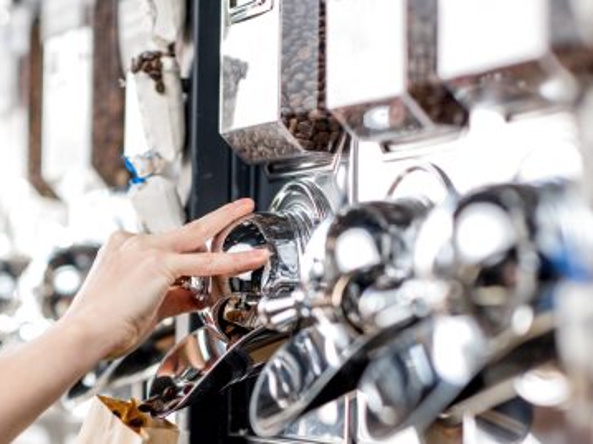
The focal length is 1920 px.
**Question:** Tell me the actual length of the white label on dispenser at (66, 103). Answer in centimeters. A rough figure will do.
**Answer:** approximately 18 cm

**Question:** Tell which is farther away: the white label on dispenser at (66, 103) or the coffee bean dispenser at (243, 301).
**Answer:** the white label on dispenser

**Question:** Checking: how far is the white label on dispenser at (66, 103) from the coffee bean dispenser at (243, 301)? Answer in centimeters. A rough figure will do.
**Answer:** approximately 58 cm

